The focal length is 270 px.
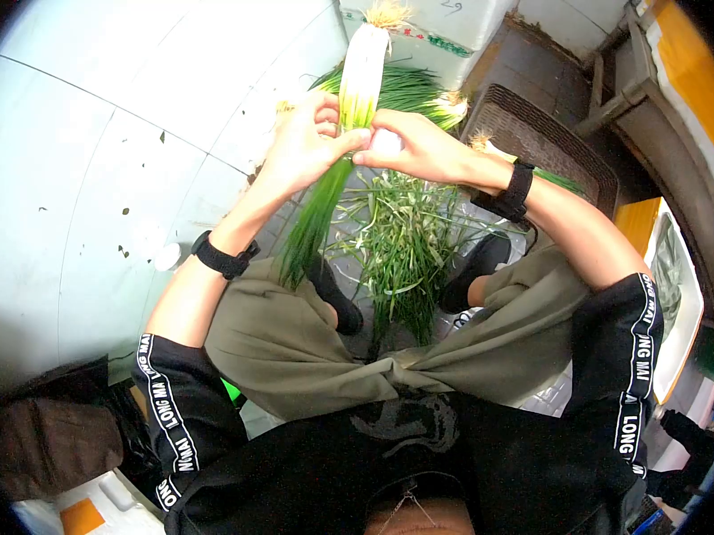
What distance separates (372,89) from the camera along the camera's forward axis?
9.88 inches

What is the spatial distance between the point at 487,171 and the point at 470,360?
0.872ft

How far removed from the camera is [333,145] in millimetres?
257

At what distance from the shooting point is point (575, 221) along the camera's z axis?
0.642 ft

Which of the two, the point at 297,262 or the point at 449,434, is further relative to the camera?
the point at 297,262

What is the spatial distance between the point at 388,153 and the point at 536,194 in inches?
6.49

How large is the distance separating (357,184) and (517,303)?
60.2 cm

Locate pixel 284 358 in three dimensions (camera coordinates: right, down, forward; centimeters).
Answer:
(-10.3, 12.9, 36.5)

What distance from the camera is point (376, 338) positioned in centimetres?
79.0

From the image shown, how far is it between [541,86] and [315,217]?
103.4 cm

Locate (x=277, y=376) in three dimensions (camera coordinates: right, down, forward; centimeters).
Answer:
(-11.3, 15.5, 35.4)

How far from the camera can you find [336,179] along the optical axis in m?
0.320

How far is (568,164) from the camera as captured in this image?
0.705 metres

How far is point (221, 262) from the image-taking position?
0.251m

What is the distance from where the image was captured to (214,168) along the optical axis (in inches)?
23.87

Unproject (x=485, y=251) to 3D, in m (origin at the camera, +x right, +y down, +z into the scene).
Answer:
(0.386, -0.048, 0.753)

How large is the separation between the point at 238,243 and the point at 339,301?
0.568m

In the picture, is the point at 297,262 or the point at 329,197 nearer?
the point at 329,197

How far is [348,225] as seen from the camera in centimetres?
80.1

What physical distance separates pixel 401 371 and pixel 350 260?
0.448m
